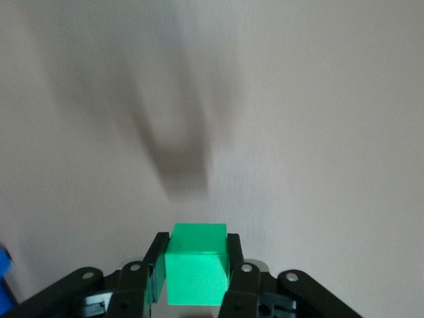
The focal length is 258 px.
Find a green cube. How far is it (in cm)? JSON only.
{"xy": [197, 272], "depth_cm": 13.9}
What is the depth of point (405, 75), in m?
0.20
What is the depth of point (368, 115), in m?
0.20
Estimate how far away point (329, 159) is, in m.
0.22
